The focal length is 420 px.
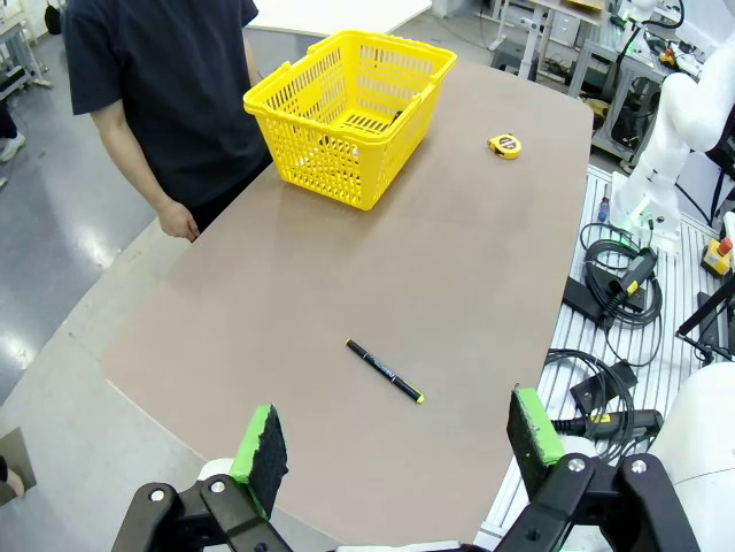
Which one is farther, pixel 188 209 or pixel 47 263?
pixel 47 263

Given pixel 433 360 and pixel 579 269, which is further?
pixel 579 269

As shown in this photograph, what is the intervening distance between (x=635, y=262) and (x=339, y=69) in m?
0.776

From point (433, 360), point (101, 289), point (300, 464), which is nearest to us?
point (300, 464)

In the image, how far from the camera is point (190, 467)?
1263 millimetres

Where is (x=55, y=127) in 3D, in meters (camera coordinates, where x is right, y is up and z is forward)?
(-2.487, 1.222, 2.514)

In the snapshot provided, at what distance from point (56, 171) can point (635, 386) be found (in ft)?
10.401

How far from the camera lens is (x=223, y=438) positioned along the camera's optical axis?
50.0cm

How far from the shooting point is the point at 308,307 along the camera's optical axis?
0.615 metres

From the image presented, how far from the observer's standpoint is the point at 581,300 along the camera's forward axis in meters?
0.782

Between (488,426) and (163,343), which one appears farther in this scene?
(163,343)

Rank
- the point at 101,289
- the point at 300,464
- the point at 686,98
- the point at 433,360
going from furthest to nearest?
the point at 101,289 → the point at 686,98 → the point at 433,360 → the point at 300,464

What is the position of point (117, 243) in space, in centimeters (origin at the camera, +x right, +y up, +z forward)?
(-126.6, 18.6, 186.2)

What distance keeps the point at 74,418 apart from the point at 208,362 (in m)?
1.284

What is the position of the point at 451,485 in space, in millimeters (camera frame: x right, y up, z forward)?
(108, -259, 473)

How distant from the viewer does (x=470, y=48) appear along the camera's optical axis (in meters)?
3.055

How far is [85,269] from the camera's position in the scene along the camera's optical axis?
5.775 feet

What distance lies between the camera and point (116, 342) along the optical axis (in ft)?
1.867

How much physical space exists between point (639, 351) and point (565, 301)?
0.200 metres

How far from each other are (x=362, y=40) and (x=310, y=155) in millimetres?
327

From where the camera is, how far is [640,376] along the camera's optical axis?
2.301ft

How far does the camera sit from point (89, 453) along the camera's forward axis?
124.4cm

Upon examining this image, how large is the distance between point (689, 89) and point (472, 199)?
1.921 ft
